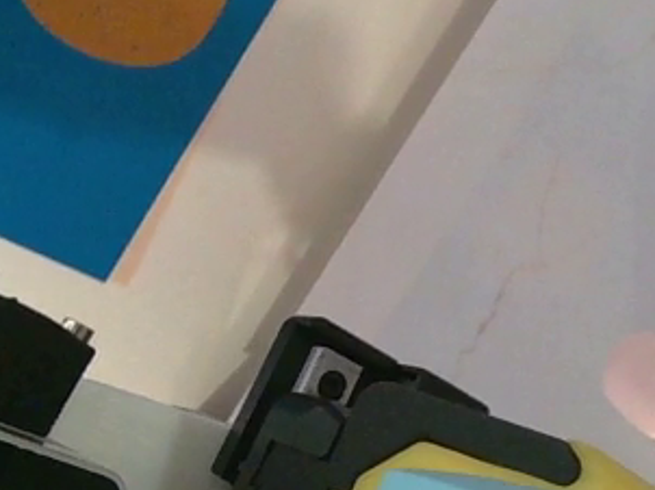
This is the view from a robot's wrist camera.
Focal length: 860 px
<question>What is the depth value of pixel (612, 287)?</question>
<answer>Along the camera's viewing axis, pixel (612, 287) is 45.3cm out.</answer>
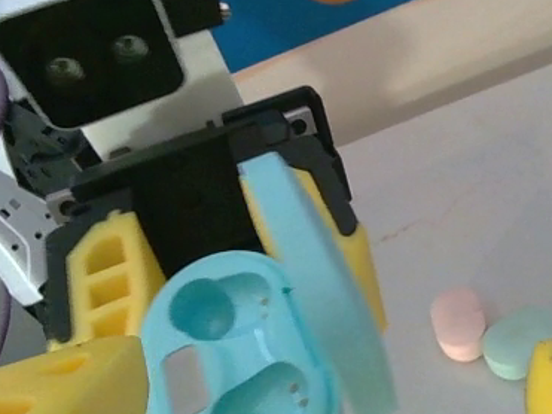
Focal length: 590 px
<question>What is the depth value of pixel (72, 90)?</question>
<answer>Along the camera's viewing axis, pixel (72, 90) is 15.3cm out.</answer>
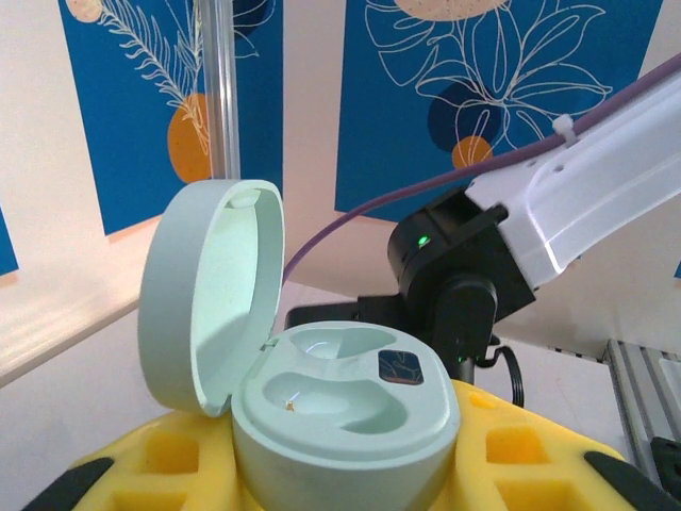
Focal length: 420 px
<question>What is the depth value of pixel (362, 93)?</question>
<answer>Along the camera's viewing axis, pixel (362, 93) is 68.7cm out.</answer>
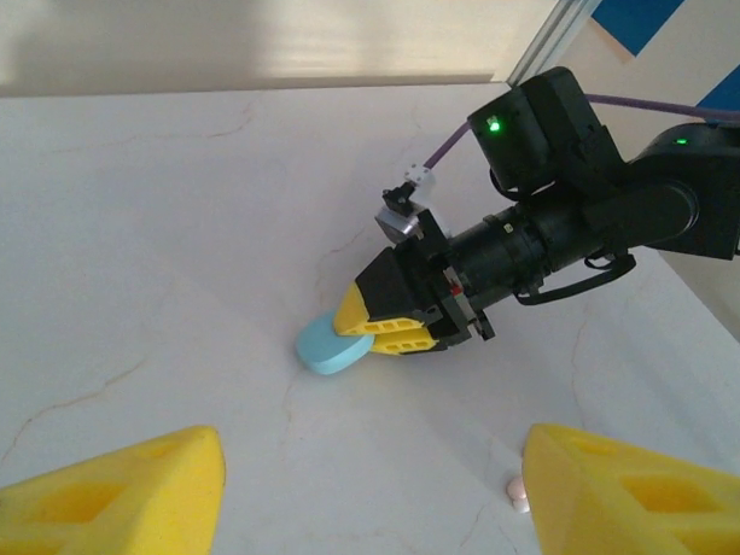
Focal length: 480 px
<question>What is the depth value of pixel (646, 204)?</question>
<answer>Along the camera's viewing axis, pixel (646, 204) is 25.8cm out.</answer>
